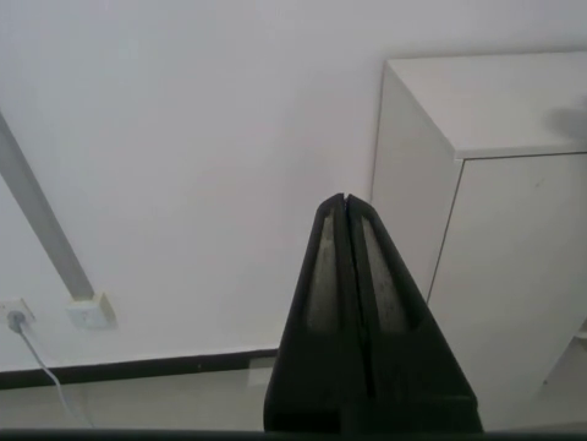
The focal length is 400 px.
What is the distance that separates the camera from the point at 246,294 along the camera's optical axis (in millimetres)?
729

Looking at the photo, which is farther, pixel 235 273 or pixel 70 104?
pixel 235 273

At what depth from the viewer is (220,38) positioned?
1.563 feet

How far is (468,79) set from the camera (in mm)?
409

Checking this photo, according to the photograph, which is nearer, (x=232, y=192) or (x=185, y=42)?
(x=185, y=42)

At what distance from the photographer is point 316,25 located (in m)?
0.475

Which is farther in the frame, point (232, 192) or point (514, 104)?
point (232, 192)

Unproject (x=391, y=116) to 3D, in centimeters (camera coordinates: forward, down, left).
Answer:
(47.4, -12.4, -11.9)

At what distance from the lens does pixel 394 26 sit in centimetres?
48.1

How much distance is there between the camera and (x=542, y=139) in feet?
0.991

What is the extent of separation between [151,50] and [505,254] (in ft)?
1.480

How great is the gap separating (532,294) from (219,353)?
61.4cm

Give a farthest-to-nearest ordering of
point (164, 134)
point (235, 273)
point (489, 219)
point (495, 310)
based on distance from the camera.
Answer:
point (235, 273)
point (164, 134)
point (495, 310)
point (489, 219)

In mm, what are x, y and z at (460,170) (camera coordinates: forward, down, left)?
(303, -39, -130)

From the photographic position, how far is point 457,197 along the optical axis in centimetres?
31.9

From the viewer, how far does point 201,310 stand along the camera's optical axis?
74.6 cm

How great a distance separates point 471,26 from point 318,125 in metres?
0.228

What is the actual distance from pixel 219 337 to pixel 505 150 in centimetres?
65.6

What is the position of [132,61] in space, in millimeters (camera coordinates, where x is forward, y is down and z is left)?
(484, -189, 191)

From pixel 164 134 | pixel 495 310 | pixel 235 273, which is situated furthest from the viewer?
pixel 235 273

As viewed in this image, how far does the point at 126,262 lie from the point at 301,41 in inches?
17.35

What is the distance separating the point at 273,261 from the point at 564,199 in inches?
17.87

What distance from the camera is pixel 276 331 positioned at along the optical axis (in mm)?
794
